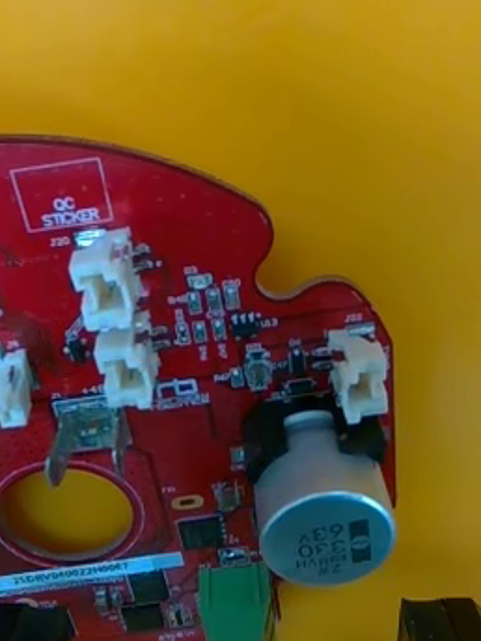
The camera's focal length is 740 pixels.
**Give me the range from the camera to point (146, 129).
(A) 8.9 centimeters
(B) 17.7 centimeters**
(A) 8.9 centimeters

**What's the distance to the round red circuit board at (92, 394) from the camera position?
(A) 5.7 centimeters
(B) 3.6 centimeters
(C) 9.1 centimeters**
(C) 9.1 centimeters

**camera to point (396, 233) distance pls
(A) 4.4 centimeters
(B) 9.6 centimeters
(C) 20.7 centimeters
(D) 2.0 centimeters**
(B) 9.6 centimeters

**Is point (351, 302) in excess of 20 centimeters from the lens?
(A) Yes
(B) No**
(B) No

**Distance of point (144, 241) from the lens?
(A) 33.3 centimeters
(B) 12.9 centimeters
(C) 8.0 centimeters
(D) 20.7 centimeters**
(C) 8.0 centimeters

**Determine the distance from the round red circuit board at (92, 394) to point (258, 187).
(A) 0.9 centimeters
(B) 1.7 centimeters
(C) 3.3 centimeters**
(C) 3.3 centimeters

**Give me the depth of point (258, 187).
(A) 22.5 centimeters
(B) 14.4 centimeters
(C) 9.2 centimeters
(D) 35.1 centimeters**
(C) 9.2 centimeters

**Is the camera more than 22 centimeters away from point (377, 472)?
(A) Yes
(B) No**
(B) No

